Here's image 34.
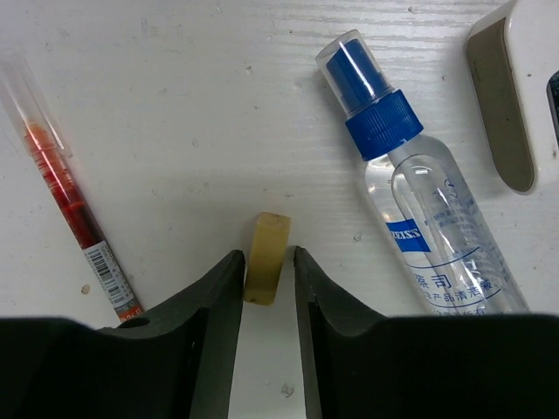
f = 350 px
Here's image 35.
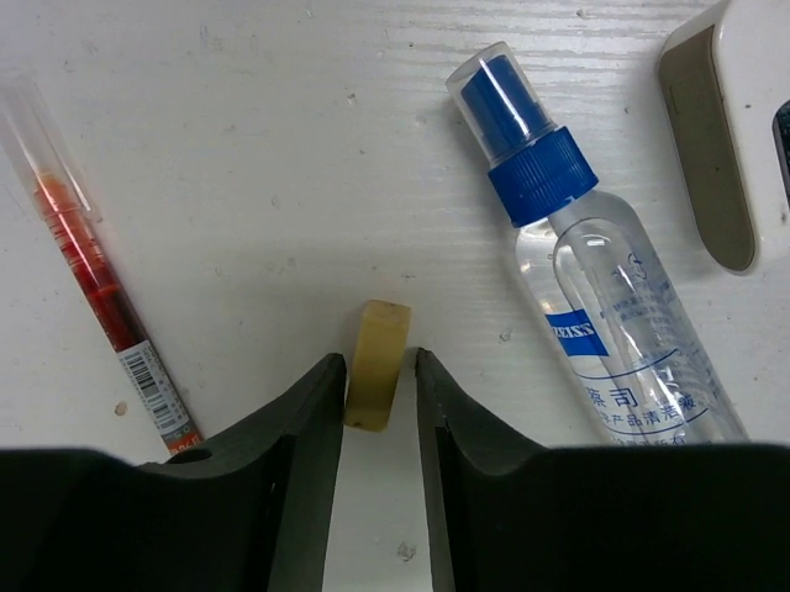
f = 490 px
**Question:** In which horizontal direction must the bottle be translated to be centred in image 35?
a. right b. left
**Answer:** b. left

